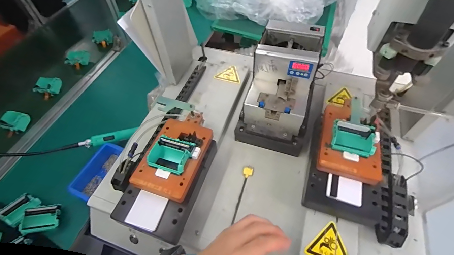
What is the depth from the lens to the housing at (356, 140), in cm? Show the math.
Edge pixels: (332, 134), (375, 142)
True span across the view ≈ 8.1 cm
Span in pixels = √((375 − 332)² + (142 − 134)²) = 44 px
Focal length ≈ 240 px
Distance = focal length × true span ÷ span in pixels = 240 × 8.1 ÷ 44 = 44.2 cm
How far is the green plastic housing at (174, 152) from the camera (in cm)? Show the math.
Edge pixels: (153, 146), (191, 158)
True span across the view ≈ 7.3 cm
Span in pixels = √((191 − 153)² + (158 − 146)²) = 40 px
Distance = focal length × true span ÷ span in pixels = 240 × 7.3 ÷ 40 = 43.8 cm
